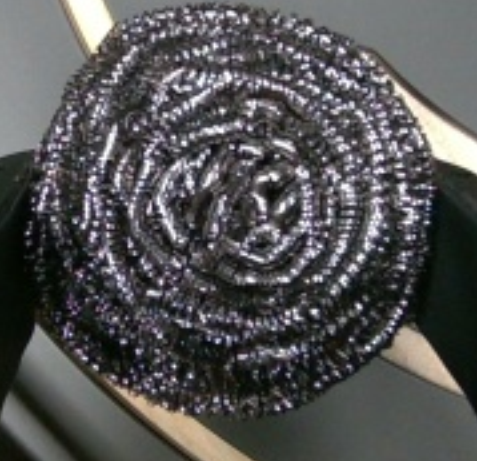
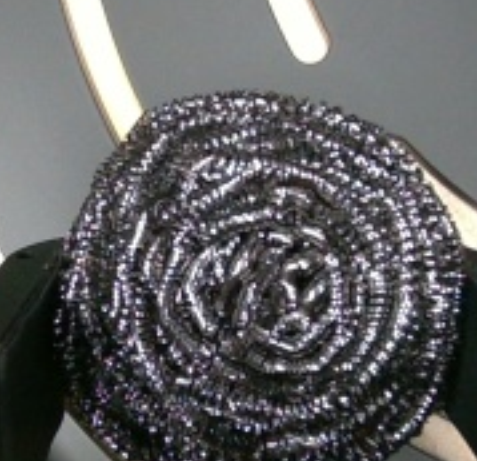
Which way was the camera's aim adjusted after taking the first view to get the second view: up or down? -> up
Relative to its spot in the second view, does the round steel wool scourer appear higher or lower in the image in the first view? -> higher
